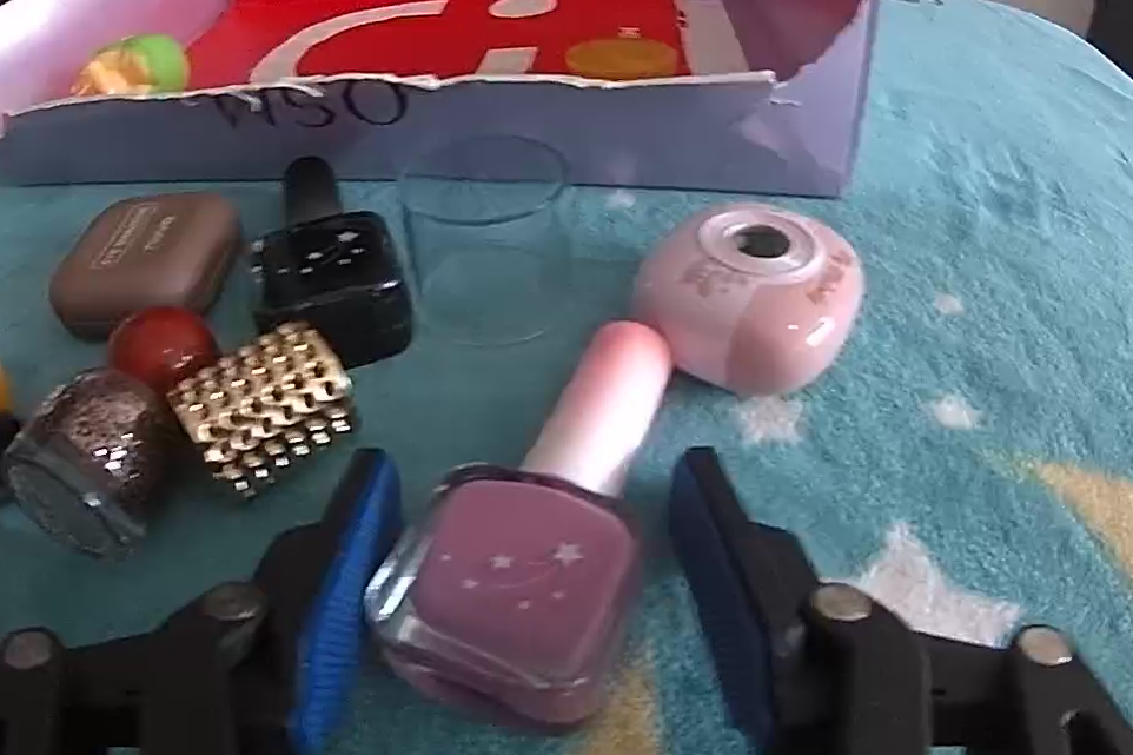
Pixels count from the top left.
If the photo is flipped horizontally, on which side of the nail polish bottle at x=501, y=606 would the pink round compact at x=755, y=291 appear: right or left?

left

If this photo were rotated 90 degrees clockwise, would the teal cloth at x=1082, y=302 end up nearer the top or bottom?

bottom

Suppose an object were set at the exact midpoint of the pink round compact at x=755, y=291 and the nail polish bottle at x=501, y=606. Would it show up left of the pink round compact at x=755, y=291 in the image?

yes

